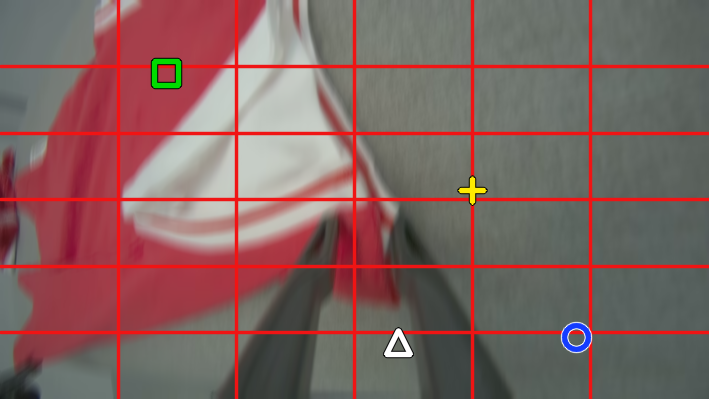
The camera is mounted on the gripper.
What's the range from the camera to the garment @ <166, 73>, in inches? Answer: 6.3 in.
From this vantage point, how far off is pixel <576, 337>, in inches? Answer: 3.0 in.
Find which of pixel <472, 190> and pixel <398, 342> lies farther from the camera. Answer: Pixel <398, 342>.
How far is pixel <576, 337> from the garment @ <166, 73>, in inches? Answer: 8.9 in.
